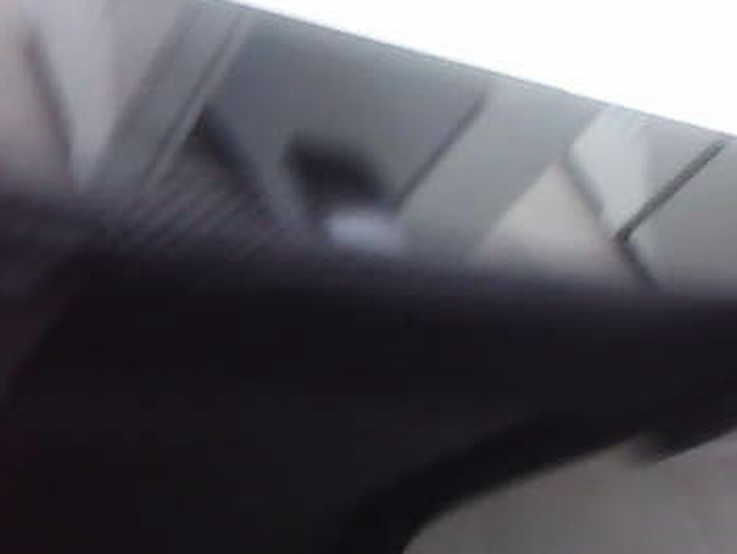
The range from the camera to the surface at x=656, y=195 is 291 centimetres.
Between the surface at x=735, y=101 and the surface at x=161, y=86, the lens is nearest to the surface at x=735, y=101.
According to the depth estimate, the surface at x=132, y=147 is 169 centimetres from the camera.
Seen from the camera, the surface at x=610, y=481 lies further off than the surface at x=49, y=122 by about 56 centimetres.
